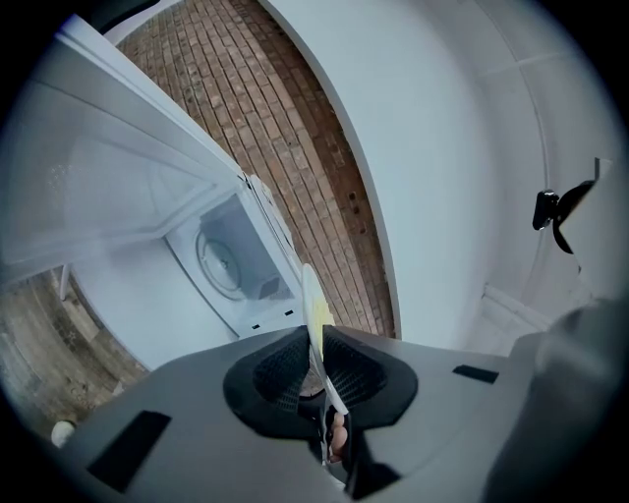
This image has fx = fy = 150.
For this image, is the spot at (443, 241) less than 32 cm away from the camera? no
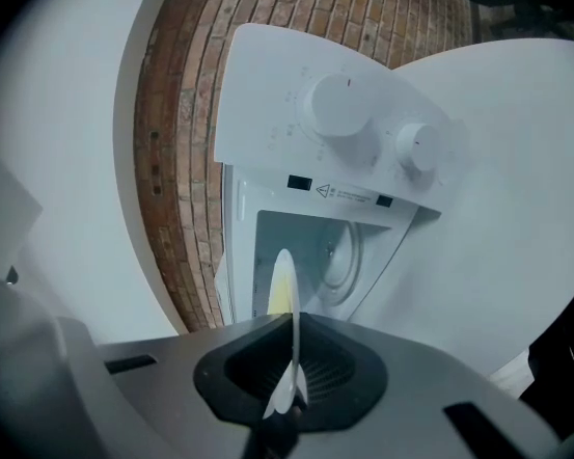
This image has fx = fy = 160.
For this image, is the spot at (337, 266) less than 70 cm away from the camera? yes
